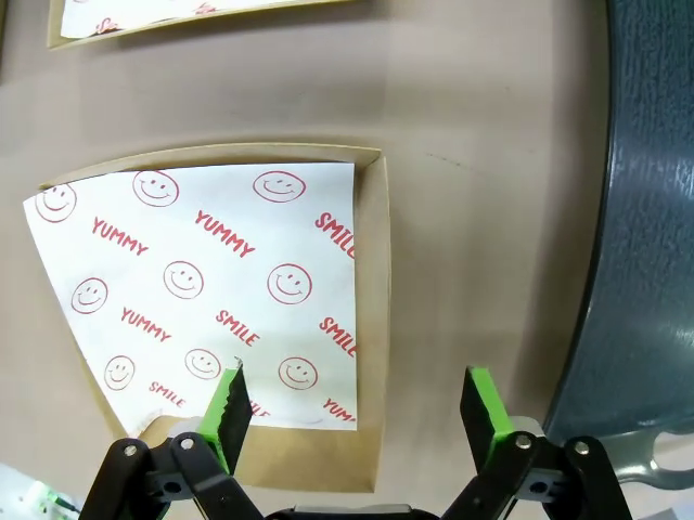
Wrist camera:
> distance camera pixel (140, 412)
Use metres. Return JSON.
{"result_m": 0.172}
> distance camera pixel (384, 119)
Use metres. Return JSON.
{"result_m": 0.133}
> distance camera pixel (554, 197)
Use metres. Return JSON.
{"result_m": 0.138}
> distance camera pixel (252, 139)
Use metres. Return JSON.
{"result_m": 0.138}
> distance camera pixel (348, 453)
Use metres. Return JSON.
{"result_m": 0.173}
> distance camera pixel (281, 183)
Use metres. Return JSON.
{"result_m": 0.129}
